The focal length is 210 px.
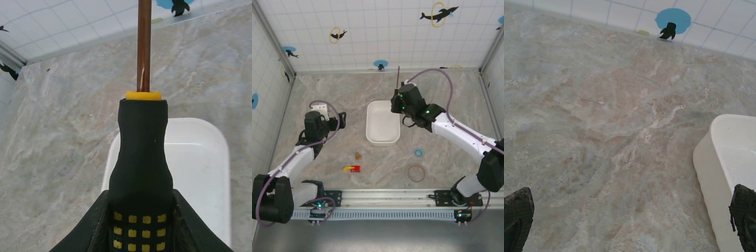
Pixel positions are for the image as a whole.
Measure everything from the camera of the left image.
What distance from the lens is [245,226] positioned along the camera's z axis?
0.244 metres

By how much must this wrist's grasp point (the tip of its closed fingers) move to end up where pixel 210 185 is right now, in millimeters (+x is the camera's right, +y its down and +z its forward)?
(110, 48, 184)

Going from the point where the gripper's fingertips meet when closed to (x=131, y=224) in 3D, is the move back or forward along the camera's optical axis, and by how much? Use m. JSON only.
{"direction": "back", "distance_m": 0.026}

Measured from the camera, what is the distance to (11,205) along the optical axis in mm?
459

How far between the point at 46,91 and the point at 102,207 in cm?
56.0

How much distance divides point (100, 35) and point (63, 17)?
10.5 centimetres

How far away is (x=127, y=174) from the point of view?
0.071m

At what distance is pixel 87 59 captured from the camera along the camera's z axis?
1.779ft

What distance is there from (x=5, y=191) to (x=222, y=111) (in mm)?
497

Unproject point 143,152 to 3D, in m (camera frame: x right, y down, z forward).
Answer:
(0.006, 0.009, 0.072)

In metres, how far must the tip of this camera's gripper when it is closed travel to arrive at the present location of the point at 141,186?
0.028

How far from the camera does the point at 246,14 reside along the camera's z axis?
364 mm

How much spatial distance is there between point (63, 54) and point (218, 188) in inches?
21.35

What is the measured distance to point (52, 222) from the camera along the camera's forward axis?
0.390 meters

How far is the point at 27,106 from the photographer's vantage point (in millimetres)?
587

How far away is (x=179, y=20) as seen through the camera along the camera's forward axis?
0.464 metres

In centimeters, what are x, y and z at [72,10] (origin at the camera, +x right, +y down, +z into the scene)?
(-13.4, -29.0, 51.7)

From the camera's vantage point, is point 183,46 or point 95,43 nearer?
point 183,46

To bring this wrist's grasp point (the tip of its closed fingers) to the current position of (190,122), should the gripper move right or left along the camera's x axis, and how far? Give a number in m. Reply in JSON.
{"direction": "right", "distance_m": 0.078}

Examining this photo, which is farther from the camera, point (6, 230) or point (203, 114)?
point (6, 230)

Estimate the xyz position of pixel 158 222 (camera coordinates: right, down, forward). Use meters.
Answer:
(0.010, 0.030, 0.063)

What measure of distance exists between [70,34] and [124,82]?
275 millimetres

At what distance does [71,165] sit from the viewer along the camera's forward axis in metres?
0.422

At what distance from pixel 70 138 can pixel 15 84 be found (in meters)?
0.357

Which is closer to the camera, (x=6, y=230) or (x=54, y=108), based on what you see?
(x=6, y=230)

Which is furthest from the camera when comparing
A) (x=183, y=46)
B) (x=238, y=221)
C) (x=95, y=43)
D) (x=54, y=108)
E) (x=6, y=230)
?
(x=95, y=43)

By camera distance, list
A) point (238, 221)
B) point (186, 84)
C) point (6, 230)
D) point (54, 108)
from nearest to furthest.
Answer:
point (238, 221)
point (186, 84)
point (6, 230)
point (54, 108)
